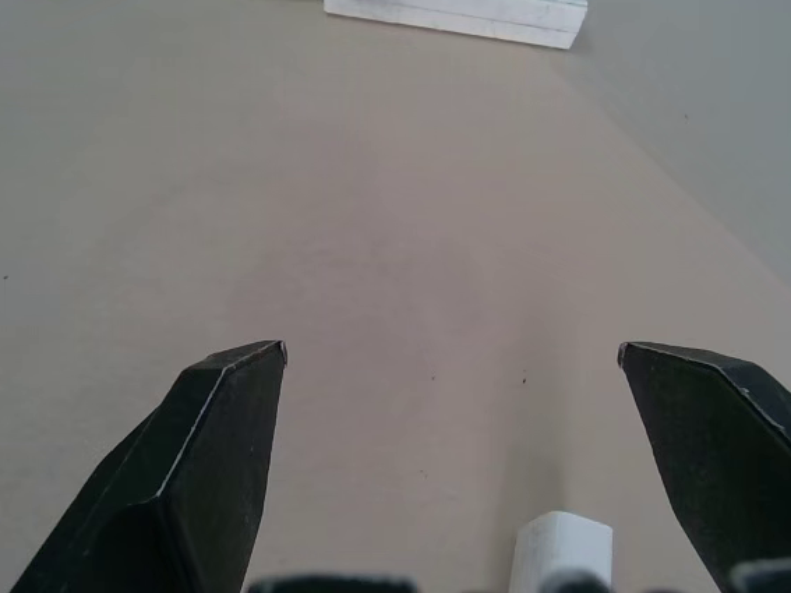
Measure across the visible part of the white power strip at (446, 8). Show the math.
True size ≈ 17.4 cm
Opposite edges: (325, 8), (586, 8)
Size in the image = 586 - 325 = 261 px
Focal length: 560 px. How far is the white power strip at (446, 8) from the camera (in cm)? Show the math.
Depth = focal length * true size / size in the image = 560 * 17.4 / 261 = 37.3 cm
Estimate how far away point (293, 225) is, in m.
0.25
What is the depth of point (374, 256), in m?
0.25
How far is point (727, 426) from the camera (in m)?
0.07
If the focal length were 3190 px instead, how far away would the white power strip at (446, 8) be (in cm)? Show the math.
Depth = focal length * true size / size in the image = 3190 * 17.4 / 261 = 212.7 cm
